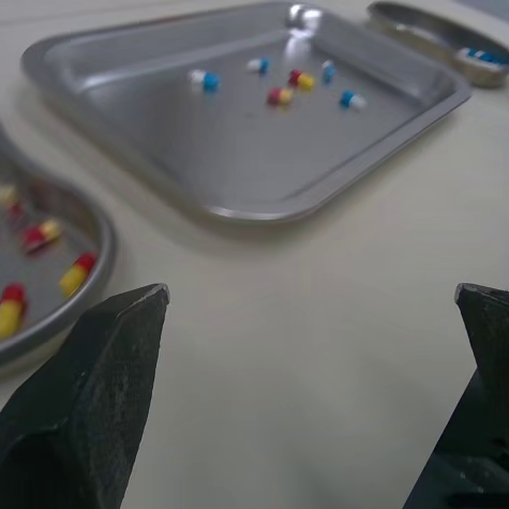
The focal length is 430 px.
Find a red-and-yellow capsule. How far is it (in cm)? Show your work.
Location: (73, 279)
Edge pixels: (62, 292), (94, 254)
Apparent size = √((94 - 62)² + (292 - 254)²) = 50 px
True size ≈ 2.0 cm
Distance = focal length · true size / apparent size = 430 · 2.0 / 50 = 17.2 cm
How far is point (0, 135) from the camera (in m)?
0.188
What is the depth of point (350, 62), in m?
0.401
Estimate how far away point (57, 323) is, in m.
0.138
